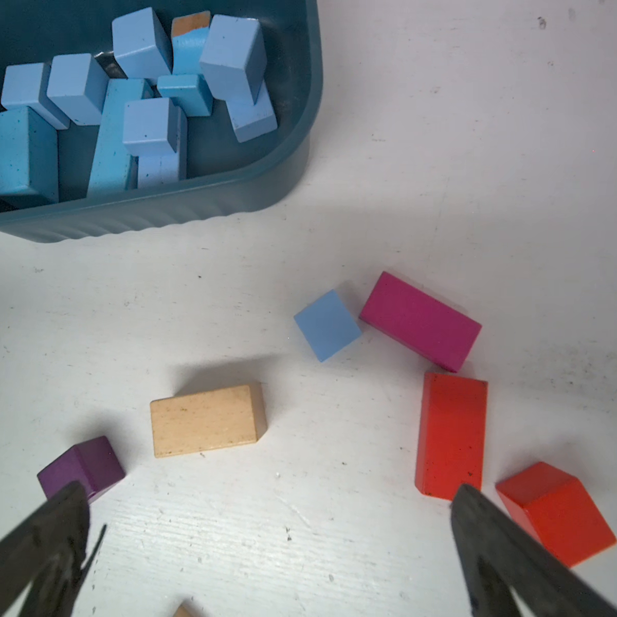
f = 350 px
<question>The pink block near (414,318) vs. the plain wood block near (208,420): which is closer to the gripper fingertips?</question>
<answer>plain wood block</answer>
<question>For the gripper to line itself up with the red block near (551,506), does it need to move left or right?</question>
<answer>right</answer>
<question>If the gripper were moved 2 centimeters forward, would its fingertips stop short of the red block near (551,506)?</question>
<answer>Yes.</answer>
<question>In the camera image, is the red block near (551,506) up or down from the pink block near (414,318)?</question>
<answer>down</answer>
